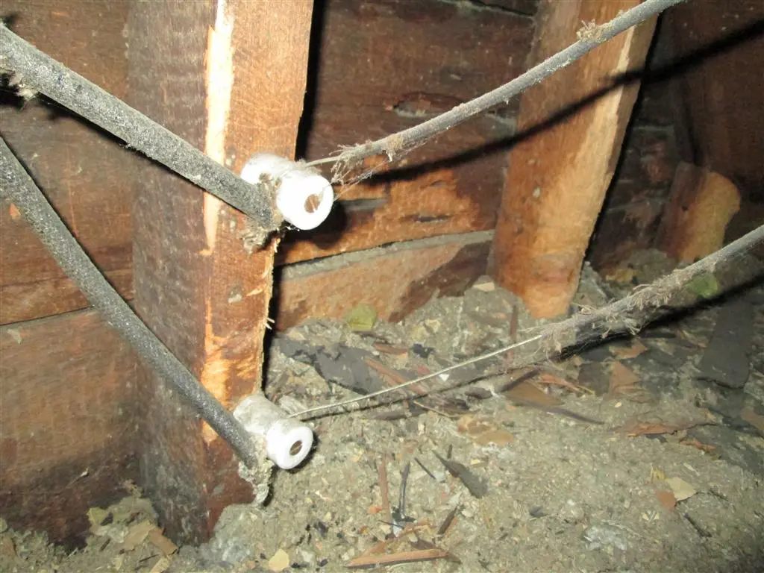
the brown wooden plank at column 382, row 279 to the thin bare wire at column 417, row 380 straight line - 228 millimeters
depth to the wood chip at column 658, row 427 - 685 millimeters
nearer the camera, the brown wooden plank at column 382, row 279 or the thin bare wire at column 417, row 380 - The thin bare wire
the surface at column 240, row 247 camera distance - 488 millimeters
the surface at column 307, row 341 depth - 664 millimeters
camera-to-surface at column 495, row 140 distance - 758 millimeters
